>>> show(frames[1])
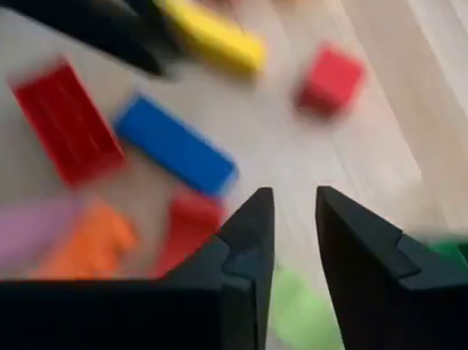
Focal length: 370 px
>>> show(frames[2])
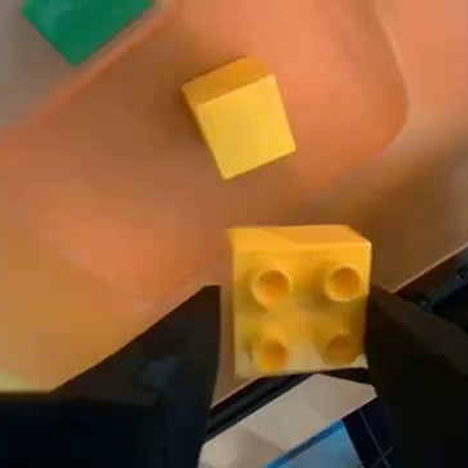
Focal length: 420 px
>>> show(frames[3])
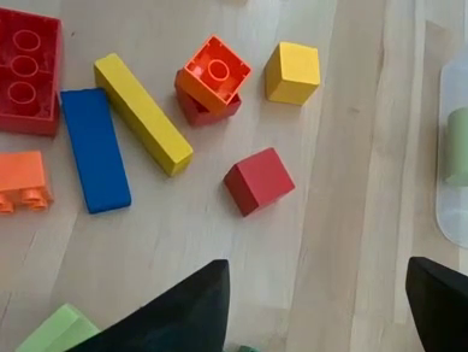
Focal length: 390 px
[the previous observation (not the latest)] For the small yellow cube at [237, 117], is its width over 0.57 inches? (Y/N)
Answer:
Y
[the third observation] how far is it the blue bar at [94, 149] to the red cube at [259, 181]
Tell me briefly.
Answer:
~3.8 inches
